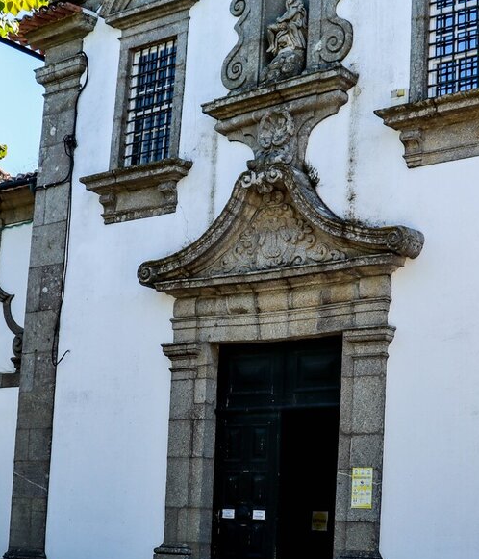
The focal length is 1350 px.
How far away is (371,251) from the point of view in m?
12.7

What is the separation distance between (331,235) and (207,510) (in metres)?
3.24

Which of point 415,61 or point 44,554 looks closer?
point 415,61

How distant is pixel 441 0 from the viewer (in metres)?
13.0

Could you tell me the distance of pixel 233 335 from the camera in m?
14.1

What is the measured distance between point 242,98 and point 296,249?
185cm

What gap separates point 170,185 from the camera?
593 inches

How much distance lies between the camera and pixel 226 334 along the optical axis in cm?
1411

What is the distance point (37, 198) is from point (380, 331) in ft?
19.1

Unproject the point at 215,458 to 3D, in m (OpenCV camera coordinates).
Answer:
(-0.25, 1.86, 14.24)

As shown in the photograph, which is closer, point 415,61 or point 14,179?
point 415,61

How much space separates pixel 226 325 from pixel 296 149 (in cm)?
197

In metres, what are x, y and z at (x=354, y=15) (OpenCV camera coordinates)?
(1.17, -2.68, 13.63)

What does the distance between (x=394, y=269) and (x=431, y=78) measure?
75.0 inches

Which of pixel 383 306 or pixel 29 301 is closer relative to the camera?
pixel 383 306

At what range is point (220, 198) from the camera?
14.5 m

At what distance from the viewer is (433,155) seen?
499 inches

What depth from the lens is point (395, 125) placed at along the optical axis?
12.9 metres

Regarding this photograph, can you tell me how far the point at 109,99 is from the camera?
638 inches

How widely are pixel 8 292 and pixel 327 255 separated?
5.79 meters

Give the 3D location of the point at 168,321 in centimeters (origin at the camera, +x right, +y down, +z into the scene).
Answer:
(-77, 46, 1481)
